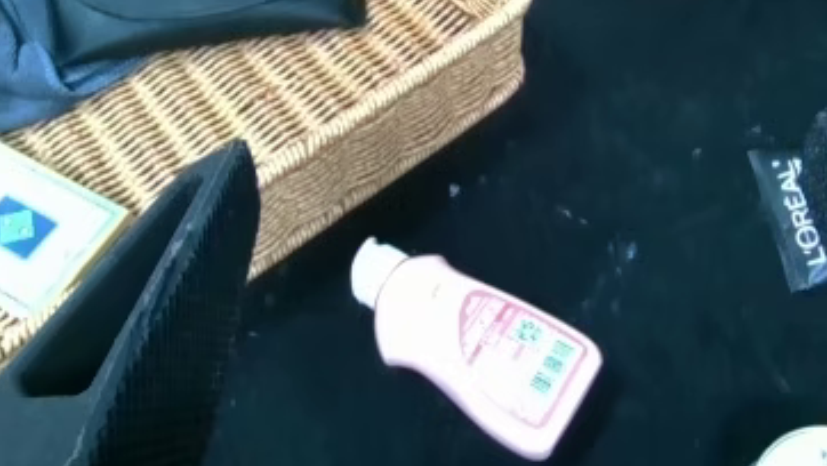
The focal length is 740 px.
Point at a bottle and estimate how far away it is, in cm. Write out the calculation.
Location: (512, 364)
Edge pixels: (353, 284), (577, 408)
Apparent size = √((577 − 353)² + (408 − 284)²) = 256 px
Actual size ≈ 10.8 cm
Distance = focal length × actual size ÷ apparent size = 740 × 10.8 ÷ 256 = 31.2 cm
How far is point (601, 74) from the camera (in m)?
0.406
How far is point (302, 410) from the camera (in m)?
0.315
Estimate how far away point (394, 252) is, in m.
0.327
